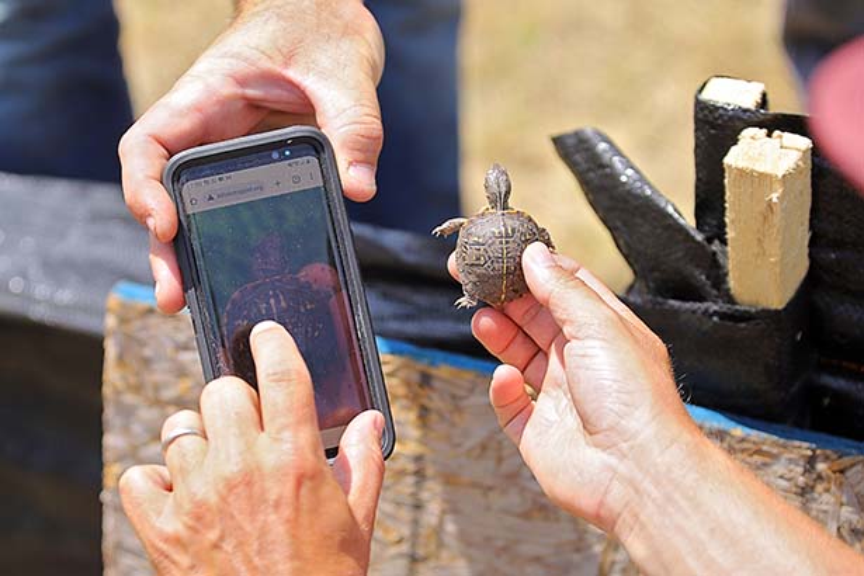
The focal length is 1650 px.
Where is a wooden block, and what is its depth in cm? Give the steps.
Position in the image: (767, 215)
Edge pixels: (764, 306), (766, 131)
Apparent span = √((766 - 764)² + (306 - 131)²) = 175 px
Physical span ≈ 8.1 cm
Distance = focal length · physical span / apparent span = 1650 · 8.1 / 175 = 76.4 cm
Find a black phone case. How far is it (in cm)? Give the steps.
Position in the image: (342, 247)
Edge pixels: (210, 146), (392, 450)
Apparent span = √((392 - 210)² + (450 - 146)²) = 354 px
Physical span ≈ 16.3 cm
Distance = focal length · physical span / apparent span = 1650 · 16.3 / 354 = 76.0 cm
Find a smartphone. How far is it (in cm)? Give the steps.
Position in the image: (278, 267)
Edge pixels: (219, 144), (385, 455)
Apparent span = √((385 - 219)² + (455 - 144)²) = 353 px
Physical span ≈ 16.3 cm
Distance = focal length · physical span / apparent span = 1650 · 16.3 / 353 = 76.2 cm
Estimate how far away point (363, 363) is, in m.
0.768
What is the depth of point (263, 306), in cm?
76.3
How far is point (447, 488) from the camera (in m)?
0.886
